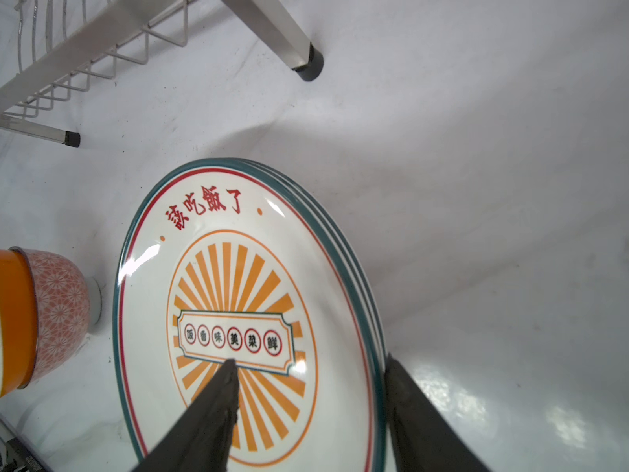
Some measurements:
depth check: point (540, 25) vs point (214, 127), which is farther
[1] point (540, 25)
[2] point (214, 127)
[2] point (214, 127)
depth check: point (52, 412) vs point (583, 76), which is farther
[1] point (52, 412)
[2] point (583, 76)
[1] point (52, 412)
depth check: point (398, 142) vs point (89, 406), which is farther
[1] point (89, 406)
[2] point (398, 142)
[1] point (89, 406)
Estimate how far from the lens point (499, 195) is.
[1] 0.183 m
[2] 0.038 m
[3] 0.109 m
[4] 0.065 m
[3] 0.109 m
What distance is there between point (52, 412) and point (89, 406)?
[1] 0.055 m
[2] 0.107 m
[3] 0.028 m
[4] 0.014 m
[2] 0.107 m
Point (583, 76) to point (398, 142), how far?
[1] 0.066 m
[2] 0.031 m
[1] 0.066 m
